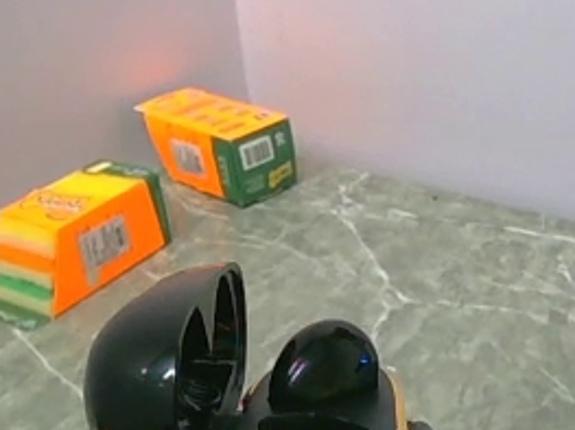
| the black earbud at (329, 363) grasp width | 1.6 centimetres |
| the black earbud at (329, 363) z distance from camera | 12.7 centimetres |
